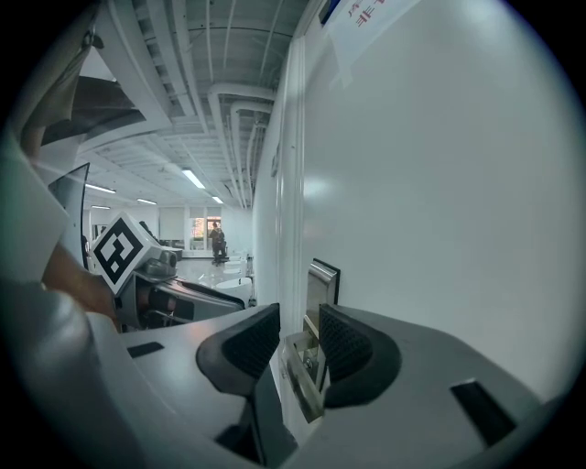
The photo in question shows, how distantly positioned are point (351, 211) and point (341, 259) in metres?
0.058

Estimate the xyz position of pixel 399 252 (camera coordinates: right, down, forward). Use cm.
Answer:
(7.8, 1.1, 9.0)

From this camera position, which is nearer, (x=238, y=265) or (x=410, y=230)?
(x=410, y=230)

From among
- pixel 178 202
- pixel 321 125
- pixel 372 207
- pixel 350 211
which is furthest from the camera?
pixel 178 202

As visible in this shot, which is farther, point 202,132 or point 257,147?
point 257,147

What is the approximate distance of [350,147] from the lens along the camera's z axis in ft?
0.445

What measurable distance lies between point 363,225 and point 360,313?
0.080 m

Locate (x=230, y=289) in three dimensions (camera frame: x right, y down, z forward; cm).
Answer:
(-114.3, 91.6, 219.2)

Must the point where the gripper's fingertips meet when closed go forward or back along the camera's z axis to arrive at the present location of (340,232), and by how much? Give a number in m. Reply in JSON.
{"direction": "forward", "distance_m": 0.056}

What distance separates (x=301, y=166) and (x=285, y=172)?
64 millimetres

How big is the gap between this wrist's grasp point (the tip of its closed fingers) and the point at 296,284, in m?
0.196

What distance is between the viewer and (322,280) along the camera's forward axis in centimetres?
17.7

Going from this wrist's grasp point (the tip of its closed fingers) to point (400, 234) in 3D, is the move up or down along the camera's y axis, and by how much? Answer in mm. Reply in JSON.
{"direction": "up", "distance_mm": 56}

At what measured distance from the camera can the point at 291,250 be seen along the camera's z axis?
1.011 feet

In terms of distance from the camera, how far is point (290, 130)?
30.3 cm

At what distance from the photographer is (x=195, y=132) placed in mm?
1136

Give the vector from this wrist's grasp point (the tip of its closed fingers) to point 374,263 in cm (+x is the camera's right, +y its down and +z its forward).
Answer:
(7.7, -3.0, 0.7)

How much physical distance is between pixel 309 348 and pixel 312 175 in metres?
0.287

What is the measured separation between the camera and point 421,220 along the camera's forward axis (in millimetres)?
73

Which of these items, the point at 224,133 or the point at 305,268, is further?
the point at 224,133

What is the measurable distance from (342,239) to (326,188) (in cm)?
8.1

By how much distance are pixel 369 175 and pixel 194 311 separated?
213 mm

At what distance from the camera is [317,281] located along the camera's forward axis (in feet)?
0.628

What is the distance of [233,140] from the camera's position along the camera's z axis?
131.9 cm

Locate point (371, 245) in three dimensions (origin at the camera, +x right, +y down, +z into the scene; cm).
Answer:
(6.9, 0.7, 11.7)

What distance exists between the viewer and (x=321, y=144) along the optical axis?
0.639 ft

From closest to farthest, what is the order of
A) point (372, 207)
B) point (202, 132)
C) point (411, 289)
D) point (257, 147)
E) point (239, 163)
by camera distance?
point (411, 289) → point (372, 207) → point (202, 132) → point (257, 147) → point (239, 163)
